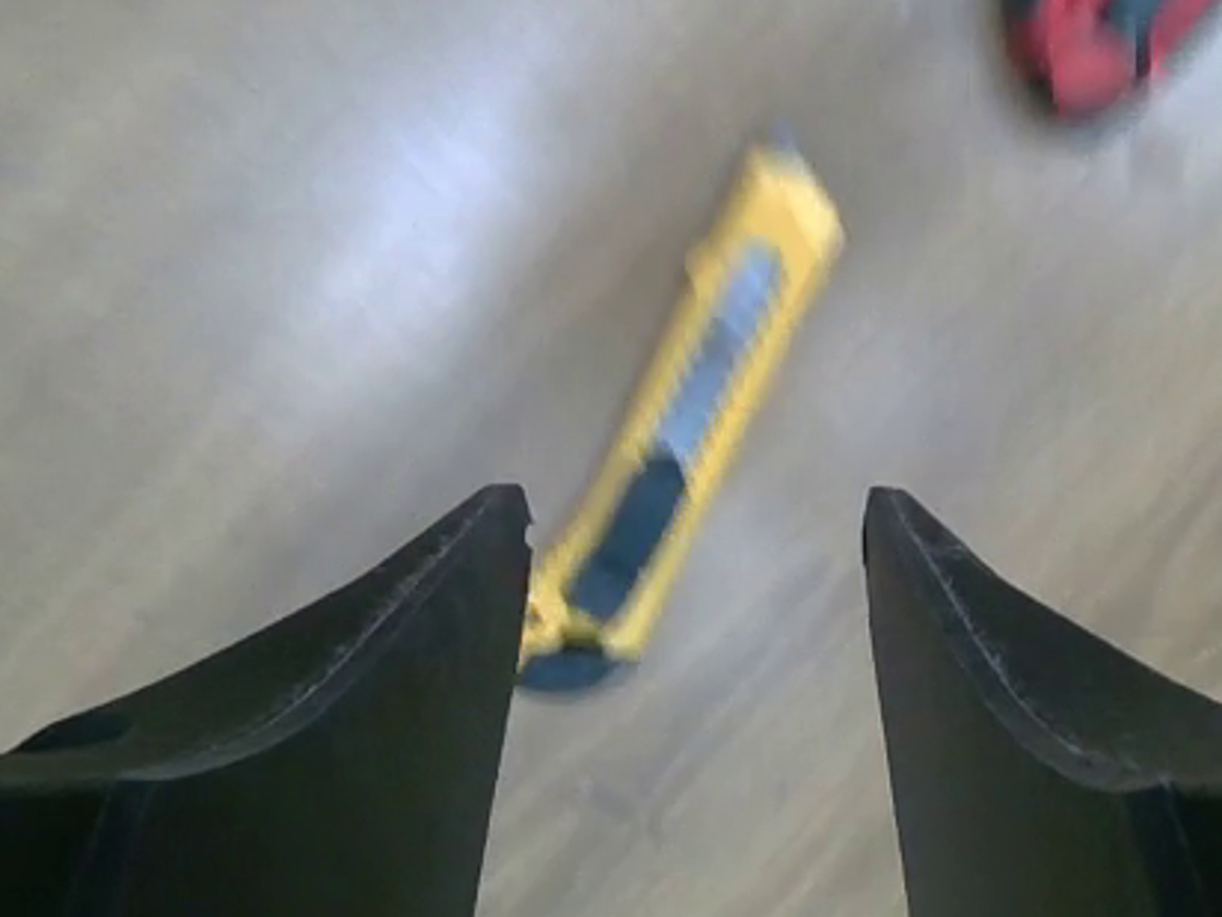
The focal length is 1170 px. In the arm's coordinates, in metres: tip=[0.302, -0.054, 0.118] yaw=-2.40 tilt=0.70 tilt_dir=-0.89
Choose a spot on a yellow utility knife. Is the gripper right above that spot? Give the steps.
Yellow utility knife: at (754, 277)
Spot straight below the gripper: (685, 374)
Offset right in the image ≈ 0.015 m
Offset up in the image ≈ 0.020 m
Image right, in the arm's axes = (cos(yaw), sin(yaw)) = (cos(-2.40), sin(-2.40)) = (-0.737, -0.675)
Image up, in the arm's axes = (-sin(yaw), cos(yaw)) = (0.675, -0.737)
Move = offset right × image right + offset up × image up = 0.015 × (-0.737, -0.675) + 0.020 × (0.675, -0.737) = (0.002, -0.025) m
Goal = tip + move = (0.302, -0.054) + (0.002, -0.025) = (0.304, -0.079) m
Length of the move = √(0.002² + (-0.025)²) = 0.025 m
Lined up (within 0.02 m)? 0.025 ≥ 0.02, so no
